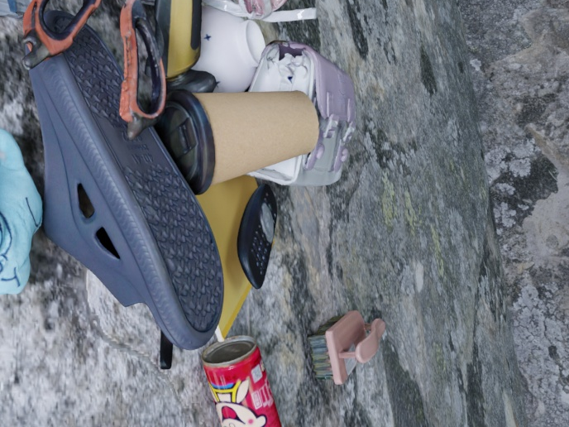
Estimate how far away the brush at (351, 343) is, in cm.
94.8
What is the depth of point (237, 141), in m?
0.63
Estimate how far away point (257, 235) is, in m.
0.76
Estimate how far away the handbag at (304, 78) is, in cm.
83.1
